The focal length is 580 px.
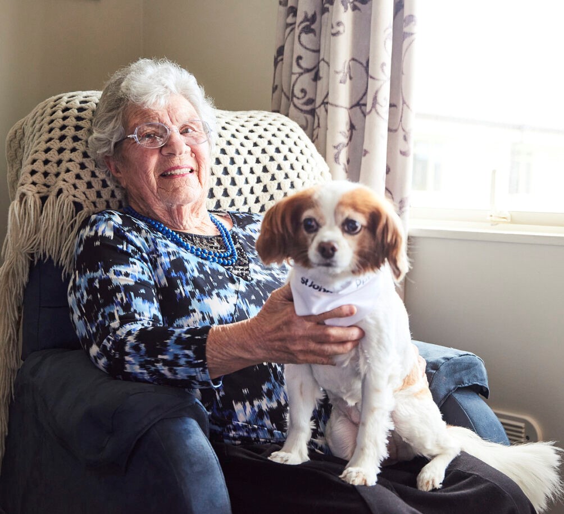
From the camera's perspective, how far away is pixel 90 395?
103 centimetres

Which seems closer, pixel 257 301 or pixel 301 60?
pixel 257 301

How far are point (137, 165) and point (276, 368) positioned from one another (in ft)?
1.86

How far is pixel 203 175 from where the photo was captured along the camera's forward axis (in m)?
1.43

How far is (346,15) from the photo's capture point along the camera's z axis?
1.81m

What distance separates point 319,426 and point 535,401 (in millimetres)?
860

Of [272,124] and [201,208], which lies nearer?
[201,208]

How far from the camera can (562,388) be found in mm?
1699

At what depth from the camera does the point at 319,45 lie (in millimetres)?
1938

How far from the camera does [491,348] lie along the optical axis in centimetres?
184

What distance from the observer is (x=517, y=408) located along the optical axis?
1.79m

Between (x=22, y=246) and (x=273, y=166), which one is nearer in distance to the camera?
(x=22, y=246)

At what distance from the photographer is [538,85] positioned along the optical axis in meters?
2.02

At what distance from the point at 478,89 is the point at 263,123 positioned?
889 mm

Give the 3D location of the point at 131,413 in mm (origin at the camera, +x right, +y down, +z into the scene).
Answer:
(-243, 254, 934)

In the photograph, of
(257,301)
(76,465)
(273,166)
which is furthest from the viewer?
(273,166)

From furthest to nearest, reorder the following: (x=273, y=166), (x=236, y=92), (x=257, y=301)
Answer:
(x=236, y=92) → (x=273, y=166) → (x=257, y=301)

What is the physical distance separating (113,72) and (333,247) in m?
1.87

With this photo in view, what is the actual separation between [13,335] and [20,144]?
1.81 feet

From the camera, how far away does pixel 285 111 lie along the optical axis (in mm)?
2055

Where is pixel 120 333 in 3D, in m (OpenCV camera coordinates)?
(-0.29, 0.14, 1.05)

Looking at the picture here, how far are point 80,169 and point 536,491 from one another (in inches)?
48.2

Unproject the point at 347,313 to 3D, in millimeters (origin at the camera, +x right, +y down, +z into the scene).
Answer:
(108, 93, 948)
